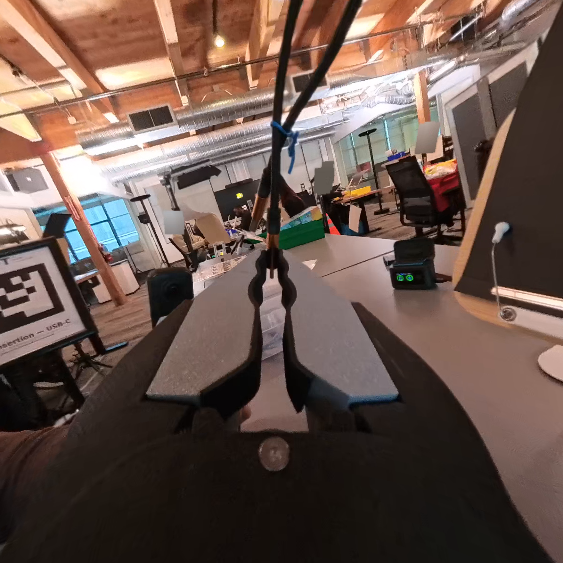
[INFO] the green box at (298, 233) to the copper collar at (272, 239) dist: 48 in.
[INFO] pixel (529, 317) to the framed marker sign at (22, 301) dist: 38 in.
[INFO] pixel (354, 246) to pixel (66, 48) dist: 168 in.
